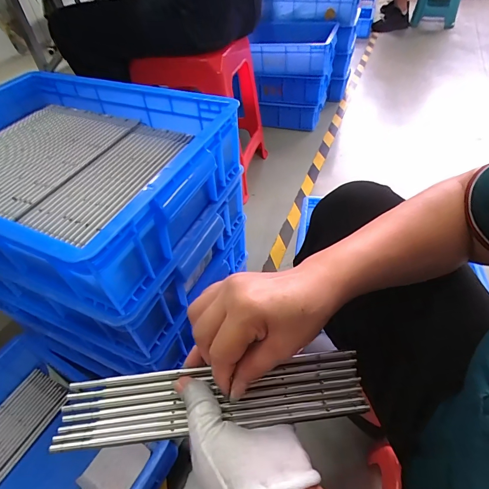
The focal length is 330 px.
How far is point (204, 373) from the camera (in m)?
0.29
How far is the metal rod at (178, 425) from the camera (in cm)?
26.1
